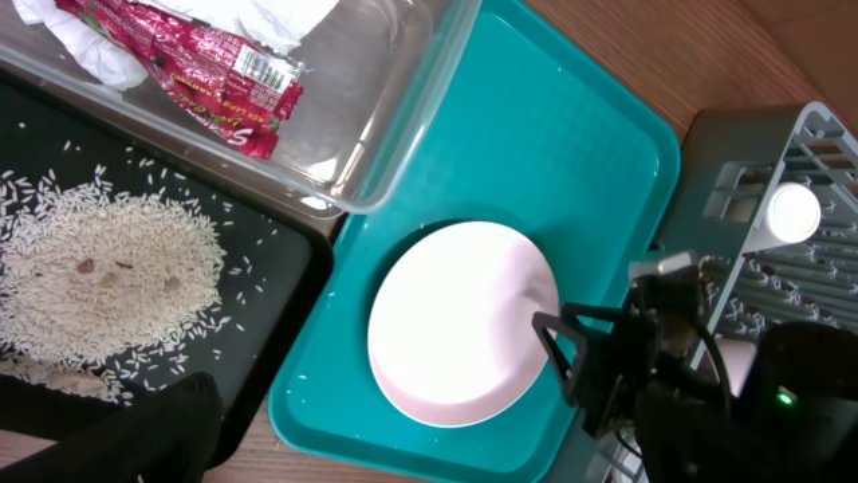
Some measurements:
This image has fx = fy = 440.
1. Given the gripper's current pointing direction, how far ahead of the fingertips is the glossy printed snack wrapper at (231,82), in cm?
Roughly 21.6 centimetres ahead of the tips.
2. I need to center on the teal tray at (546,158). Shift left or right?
It's right for the teal tray at (546,158).
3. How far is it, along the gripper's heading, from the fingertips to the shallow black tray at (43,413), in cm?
13.6 centimetres.
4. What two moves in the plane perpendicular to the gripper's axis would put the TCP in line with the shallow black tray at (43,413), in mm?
To line the gripper up with the shallow black tray at (43,413) in its own frame, it should move 257 millimetres to the left and 156 millimetres down.
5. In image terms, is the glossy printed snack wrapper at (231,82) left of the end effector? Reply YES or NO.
YES.
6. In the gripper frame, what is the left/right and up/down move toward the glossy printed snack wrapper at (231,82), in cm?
Go 12.5 centimetres to the left and 4.3 centimetres up.
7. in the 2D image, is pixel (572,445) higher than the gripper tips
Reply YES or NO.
NO.
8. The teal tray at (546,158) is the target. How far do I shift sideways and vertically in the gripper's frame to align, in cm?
To center the teal tray at (546,158) on the tool axis, the gripper moves 10.8 centimetres to the right and 3.8 centimetres down.
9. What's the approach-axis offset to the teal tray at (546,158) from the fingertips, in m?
Approximately 0.334 metres.
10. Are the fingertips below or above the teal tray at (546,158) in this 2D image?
In the 2D image, the fingertips are below the teal tray at (546,158).
